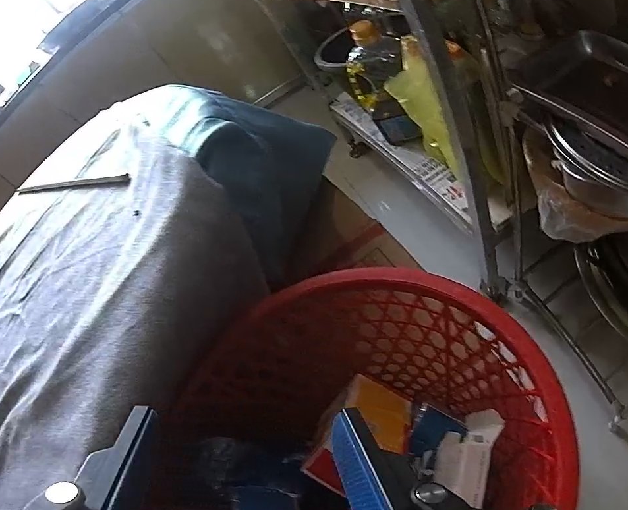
deeper of point x=156, y=165 and point x=202, y=12: point x=202, y=12
red basket position in the image: x=532, y=371
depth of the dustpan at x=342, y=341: no dustpan in view
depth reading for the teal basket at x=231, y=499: not in frame
